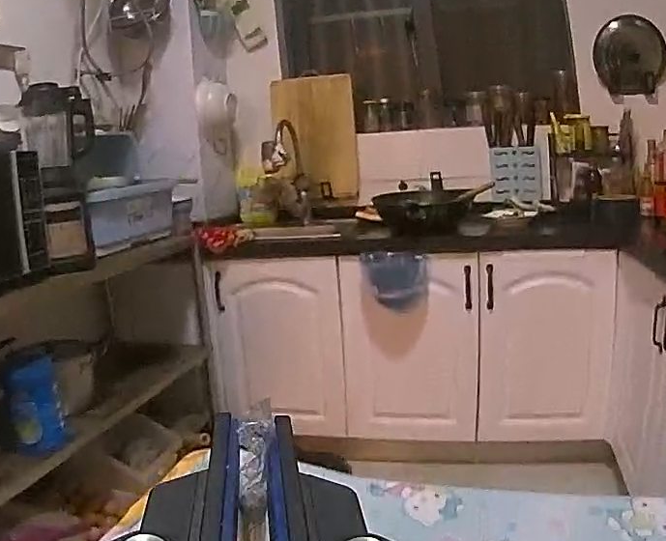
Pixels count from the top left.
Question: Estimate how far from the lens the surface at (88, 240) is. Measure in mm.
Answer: 1292 millimeters.

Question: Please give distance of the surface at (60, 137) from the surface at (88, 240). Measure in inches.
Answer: 9.9 inches.

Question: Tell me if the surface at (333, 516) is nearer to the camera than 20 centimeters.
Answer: Yep.

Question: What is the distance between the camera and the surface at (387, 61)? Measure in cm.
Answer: 228.7 centimeters.

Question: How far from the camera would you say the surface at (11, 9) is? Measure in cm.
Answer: 144.9 centimeters.

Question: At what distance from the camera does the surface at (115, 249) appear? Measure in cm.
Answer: 148.6 centimeters.

